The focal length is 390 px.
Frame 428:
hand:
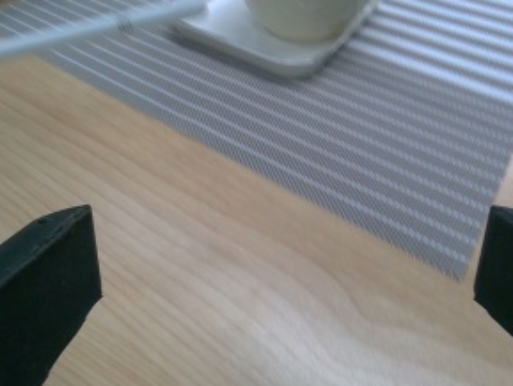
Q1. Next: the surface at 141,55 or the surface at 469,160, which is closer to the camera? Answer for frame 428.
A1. the surface at 469,160

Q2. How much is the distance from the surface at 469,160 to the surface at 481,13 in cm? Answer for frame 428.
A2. 18.4 cm

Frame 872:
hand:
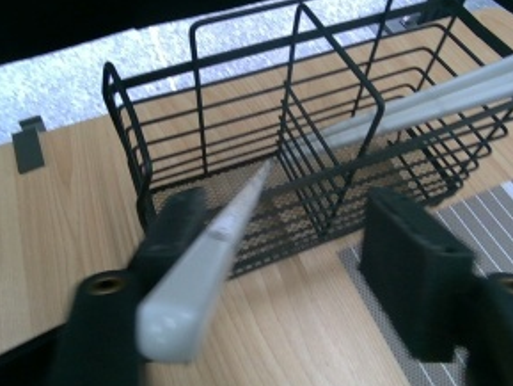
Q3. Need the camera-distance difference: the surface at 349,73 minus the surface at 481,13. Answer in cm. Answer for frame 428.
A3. -4.9 cm

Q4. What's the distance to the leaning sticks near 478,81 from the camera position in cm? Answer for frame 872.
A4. 19.5 cm

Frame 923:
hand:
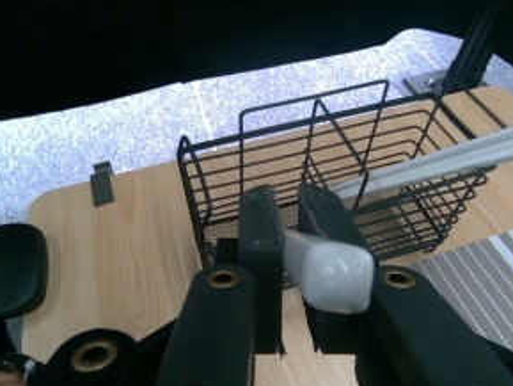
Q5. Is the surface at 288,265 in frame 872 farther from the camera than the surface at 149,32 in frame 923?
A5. nope

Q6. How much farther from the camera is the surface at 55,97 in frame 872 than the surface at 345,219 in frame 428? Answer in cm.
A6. 98.7 cm

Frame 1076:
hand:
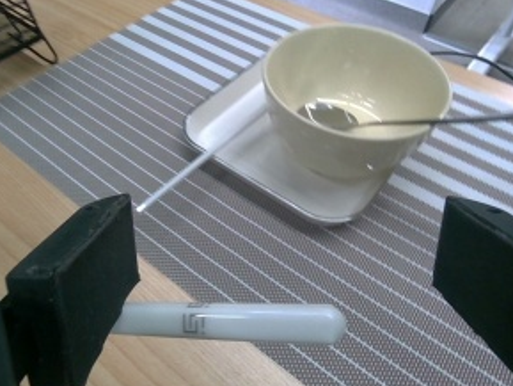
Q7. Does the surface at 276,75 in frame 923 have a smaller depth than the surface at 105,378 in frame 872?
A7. nope

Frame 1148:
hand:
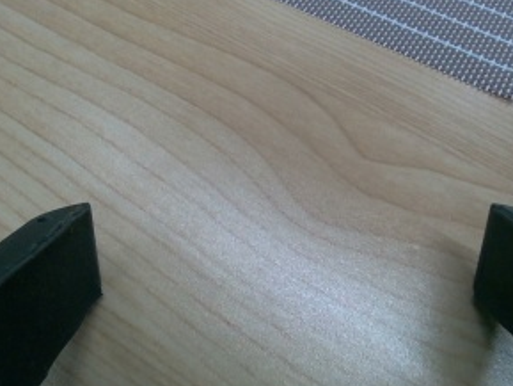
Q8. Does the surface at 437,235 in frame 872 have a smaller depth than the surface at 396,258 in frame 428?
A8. yep

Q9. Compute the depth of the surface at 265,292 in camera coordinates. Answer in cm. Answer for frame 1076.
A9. 22.9 cm

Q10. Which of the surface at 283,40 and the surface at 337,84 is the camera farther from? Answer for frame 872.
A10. the surface at 337,84

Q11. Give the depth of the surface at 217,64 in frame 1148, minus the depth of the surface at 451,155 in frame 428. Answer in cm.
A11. -11.4 cm

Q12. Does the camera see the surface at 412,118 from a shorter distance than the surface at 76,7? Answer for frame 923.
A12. yep

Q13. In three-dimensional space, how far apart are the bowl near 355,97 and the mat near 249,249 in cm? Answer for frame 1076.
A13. 15.2 cm

